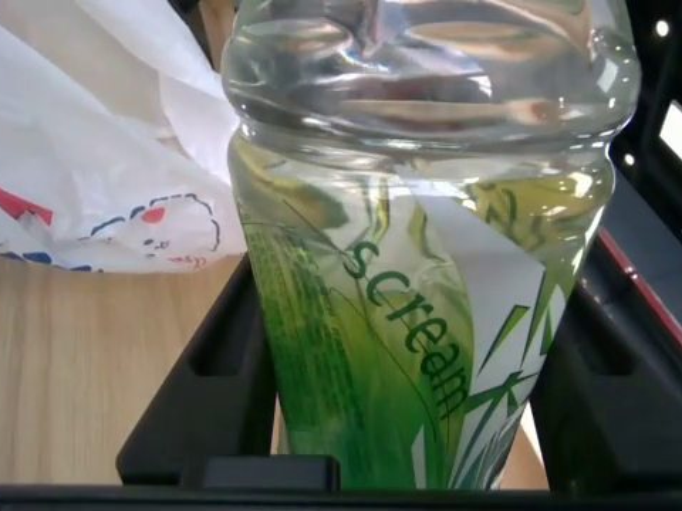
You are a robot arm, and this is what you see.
Give me the range from the camera to the spot at pixel (117, 294).
Answer: 26.9 centimeters
Please give distance of the spot at pixel (198, 127) from the spot at pixel (26, 383).
Answer: 18.2 centimeters
How far back from the lens is the spot at pixel (57, 303)?
Answer: 22.6 centimeters
From the camera's point of view, is the spot at pixel (198, 127) more than 20 centimeters away?
Answer: Yes
Tell me the distance from the viewpoint to the spot at pixel (26, 383).
Answer: 19.0 centimeters
How far would I have to move to get from the spot at pixel (117, 294) to the spot at pixel (57, 303) in a straight line?
Answer: 4.3 centimeters
What is the distance between the camera and the spot at pixel (159, 304)?
Answer: 30.0 centimeters
